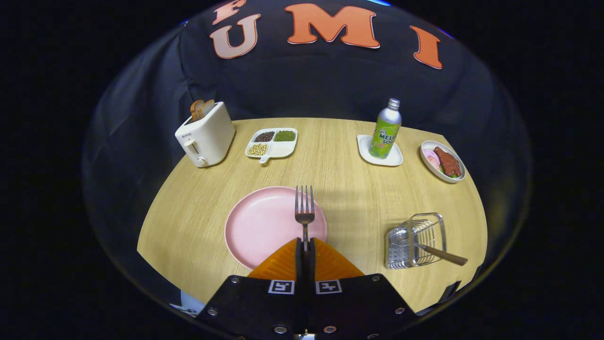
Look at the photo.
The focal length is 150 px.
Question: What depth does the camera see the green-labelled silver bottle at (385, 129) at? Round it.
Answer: 32 centimetres

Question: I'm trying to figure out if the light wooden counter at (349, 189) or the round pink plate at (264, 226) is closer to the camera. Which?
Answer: the round pink plate

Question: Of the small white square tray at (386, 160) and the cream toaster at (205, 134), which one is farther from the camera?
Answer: the small white square tray

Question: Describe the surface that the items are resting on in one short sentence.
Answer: The items are on a light wood-grain tabletop.

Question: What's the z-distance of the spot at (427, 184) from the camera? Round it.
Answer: 33 centimetres

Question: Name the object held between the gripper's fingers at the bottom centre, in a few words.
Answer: A metal fork

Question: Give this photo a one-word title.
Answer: Mealtime

